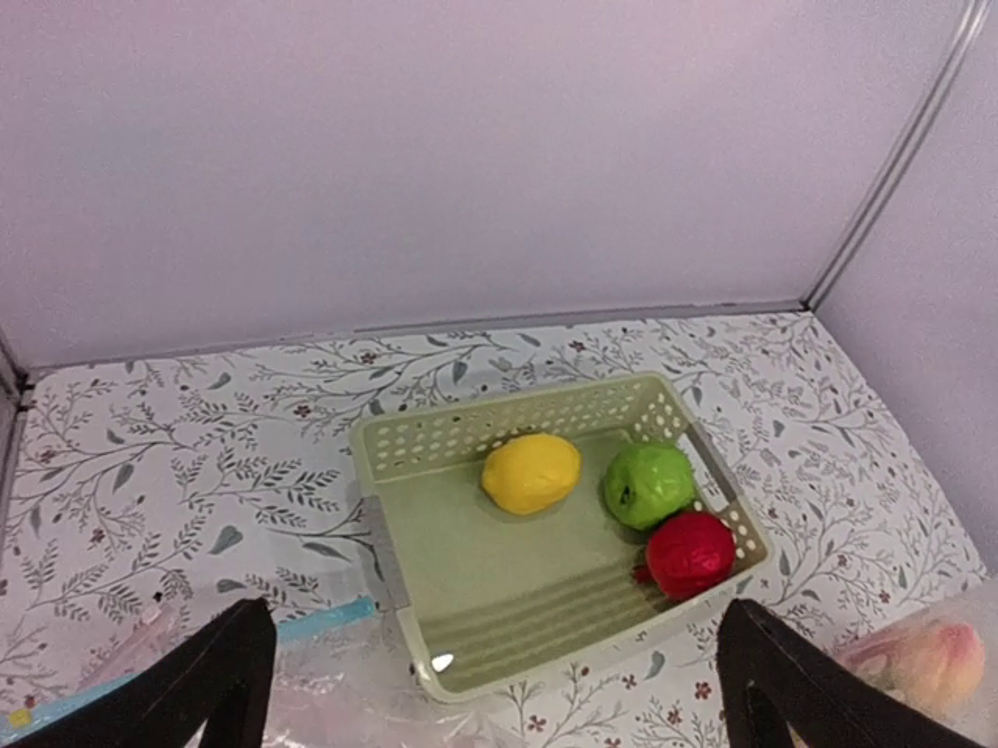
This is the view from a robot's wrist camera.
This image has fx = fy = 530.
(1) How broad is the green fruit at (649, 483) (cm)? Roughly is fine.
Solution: 8 centimetres
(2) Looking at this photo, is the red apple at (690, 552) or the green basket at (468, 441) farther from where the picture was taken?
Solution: the green basket
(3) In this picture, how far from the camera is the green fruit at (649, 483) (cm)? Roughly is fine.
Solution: 42 centimetres
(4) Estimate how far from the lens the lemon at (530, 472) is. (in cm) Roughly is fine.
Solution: 41 centimetres
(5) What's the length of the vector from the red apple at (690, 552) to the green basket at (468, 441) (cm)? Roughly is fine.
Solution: 20 centimetres
